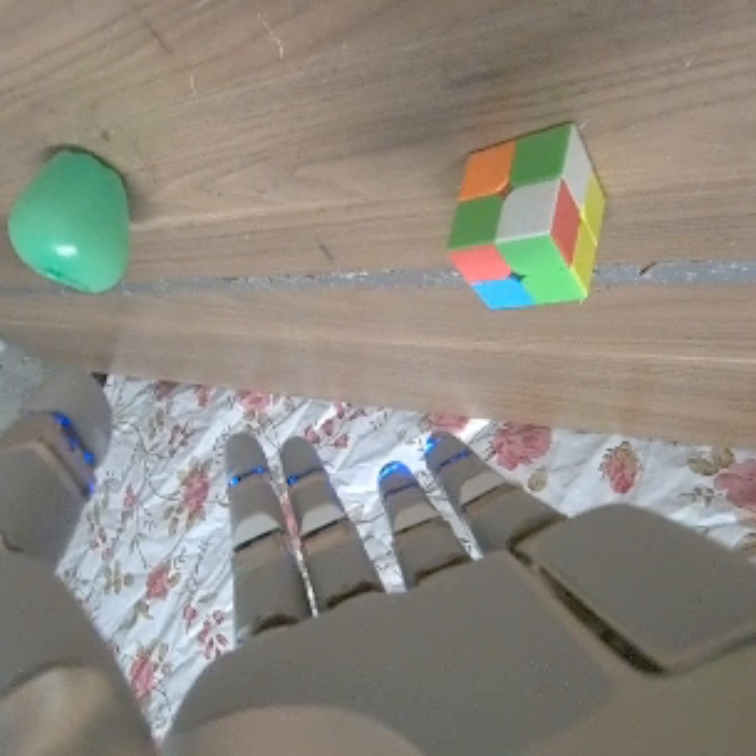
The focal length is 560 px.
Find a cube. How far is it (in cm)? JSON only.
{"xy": [531, 204], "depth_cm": 22.8}
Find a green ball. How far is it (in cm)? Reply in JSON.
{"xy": [68, 211], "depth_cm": 32.9}
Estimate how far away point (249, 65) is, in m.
0.25
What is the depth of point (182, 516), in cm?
79.5
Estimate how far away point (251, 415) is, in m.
0.78
